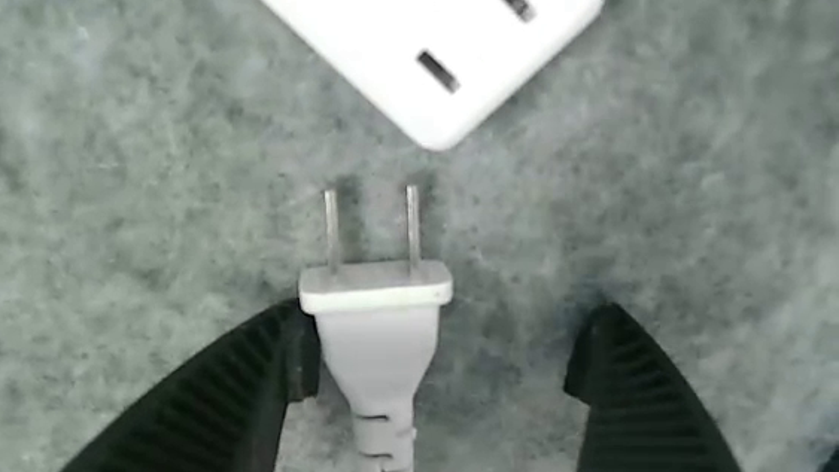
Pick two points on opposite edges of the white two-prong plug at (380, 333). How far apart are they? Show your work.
Real size ≈ 1.9 cm
Opposite edges: (324, 353), (438, 313)
Size in the image = √((438 − 324)² + (353 − 313)²) = 121 px
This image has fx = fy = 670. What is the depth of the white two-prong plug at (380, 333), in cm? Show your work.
Distance from the camera = focal length × real size ÷ size in the image = 670 × 1.9 ÷ 121 = 10.5 cm
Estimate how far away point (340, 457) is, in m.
0.130
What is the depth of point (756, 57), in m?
0.102
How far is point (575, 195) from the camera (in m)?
0.110
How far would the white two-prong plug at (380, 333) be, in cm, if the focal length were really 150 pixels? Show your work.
Distance from the camera = focal length × real size ÷ size in the image = 150 × 1.9 ÷ 121 = 2.4 cm
